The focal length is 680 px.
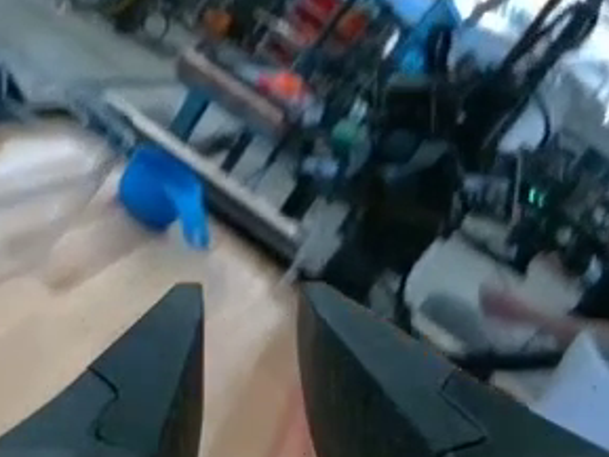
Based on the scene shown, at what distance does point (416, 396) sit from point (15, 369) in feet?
1.10

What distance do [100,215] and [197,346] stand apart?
1.746 feet

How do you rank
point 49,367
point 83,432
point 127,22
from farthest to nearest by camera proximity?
point 127,22 > point 49,367 > point 83,432

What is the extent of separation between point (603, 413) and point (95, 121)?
1.905 ft

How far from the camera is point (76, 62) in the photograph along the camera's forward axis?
3.88 metres

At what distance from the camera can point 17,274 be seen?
1.416 ft

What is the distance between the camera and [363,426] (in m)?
0.08

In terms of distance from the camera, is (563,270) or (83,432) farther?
(563,270)

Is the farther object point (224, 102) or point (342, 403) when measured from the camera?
point (224, 102)

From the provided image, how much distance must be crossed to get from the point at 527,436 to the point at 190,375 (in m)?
0.03

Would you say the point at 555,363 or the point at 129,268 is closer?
the point at 129,268

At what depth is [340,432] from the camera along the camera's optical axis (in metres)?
0.09

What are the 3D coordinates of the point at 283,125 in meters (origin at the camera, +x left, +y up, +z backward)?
(0.060, 0.269, -1.783)

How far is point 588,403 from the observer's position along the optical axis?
0.61 meters

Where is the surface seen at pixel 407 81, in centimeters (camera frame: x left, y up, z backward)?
(-8.5, 12.6, -59.8)

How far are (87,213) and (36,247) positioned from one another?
105 millimetres

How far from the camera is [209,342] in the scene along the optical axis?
20.57 inches

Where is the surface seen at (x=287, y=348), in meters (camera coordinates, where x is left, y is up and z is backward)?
(0.017, -0.104, -0.605)

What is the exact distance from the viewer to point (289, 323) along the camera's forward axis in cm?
65.4

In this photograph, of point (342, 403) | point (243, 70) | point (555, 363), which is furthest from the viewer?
point (243, 70)

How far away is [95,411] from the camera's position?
0.208ft

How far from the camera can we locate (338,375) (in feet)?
0.28
